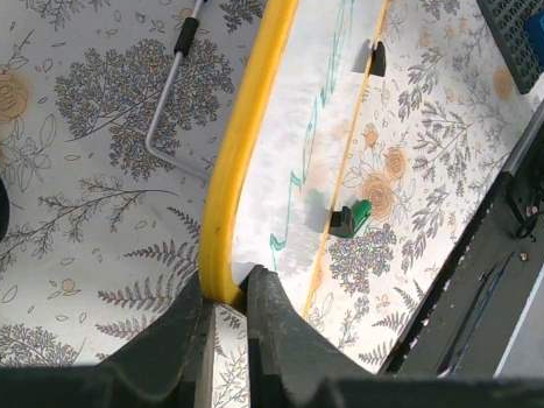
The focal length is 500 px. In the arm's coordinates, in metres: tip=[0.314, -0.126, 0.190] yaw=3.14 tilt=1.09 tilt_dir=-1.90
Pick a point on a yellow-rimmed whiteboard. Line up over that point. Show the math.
Yellow-rimmed whiteboard: at (294, 115)
Going straight down, the gripper lands at: (80, 282)
Offset right in the picture ≈ 0.020 m
Offset up in the picture ≈ 0.054 m
Picture right, in the arm's axes = (cos(yaw), sin(yaw)) = (cos(3.14), sin(3.14)) = (-1.000, 0.002)
Picture up, in the arm's axes = (-sin(yaw), cos(yaw)) = (-0.002, -1.000)
Move = offset right × picture right + offset up × picture up = 0.020 × (-1.000, 0.002) + 0.054 × (-0.002, -1.000) = (-0.020, -0.054) m
Target = tip + move = (0.314, -0.126) + (-0.020, -0.054) = (0.294, -0.180) m
Distance to move = √((-0.020)² + (-0.054)²) = 0.058 m
Lined up before the move (within 0.02 m)? 0.058 ≥ 0.02, so no
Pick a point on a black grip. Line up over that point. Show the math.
Black grip: at (191, 25)
Going straight down, the gripper lands at: (80, 282)
Offset right in the picture ≈ 0.066 m
Offset up in the picture ≈ 0.178 m
Picture right, in the arm's axes = (cos(yaw), sin(yaw)) = (cos(3.14), sin(3.14)) = (-1.000, 0.002)
Picture up, in the arm's axes = (-sin(yaw), cos(yaw)) = (-0.002, -1.000)
Move = offset right × picture right + offset up × picture up = 0.066 × (-1.000, 0.002) + 0.178 × (-0.002, -1.000) = (-0.066, -0.178) m
Target = tip + move = (0.314, -0.126) + (-0.066, -0.178) = (0.248, -0.304) m
Distance to move = √((-0.066)² + (-0.178)²) = 0.190 m
Lined up before the move (within 0.02 m)? 0.190 ≥ 0.02, so no
